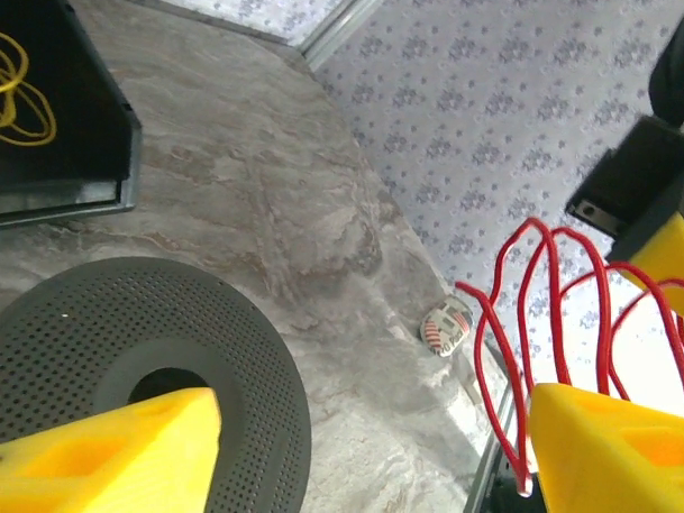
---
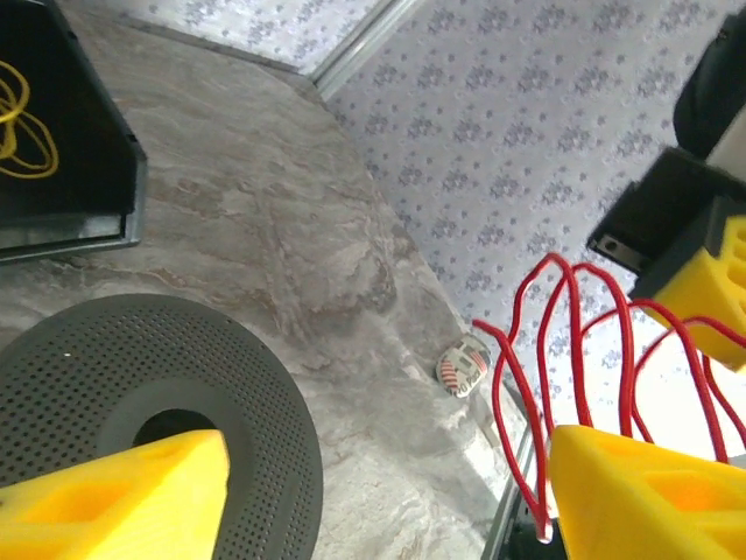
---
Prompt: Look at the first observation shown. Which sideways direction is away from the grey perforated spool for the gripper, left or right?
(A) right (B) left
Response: A

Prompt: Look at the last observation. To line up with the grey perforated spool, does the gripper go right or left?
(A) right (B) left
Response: B

